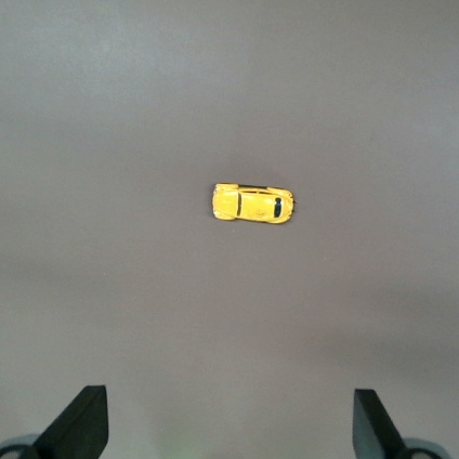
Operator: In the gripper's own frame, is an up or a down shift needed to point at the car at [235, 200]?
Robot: Move the gripper up.
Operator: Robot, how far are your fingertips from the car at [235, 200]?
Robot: I estimate 0.399 meters.
